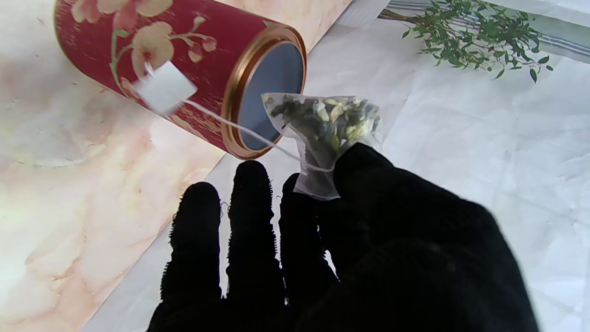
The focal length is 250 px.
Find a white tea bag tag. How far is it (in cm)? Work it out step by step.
Pixel: (164, 89)
Endpoints: (153, 74), (179, 104)
Span in the image = √((179 - 153)² + (104 - 74)²) = 40 px
True span ≈ 2.5 cm
Distance from the camera = focal length · true span / span in the image = 250 · 2.5 / 40 = 15.6 cm
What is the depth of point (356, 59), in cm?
58.1
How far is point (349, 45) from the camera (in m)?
0.612
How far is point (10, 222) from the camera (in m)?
0.217
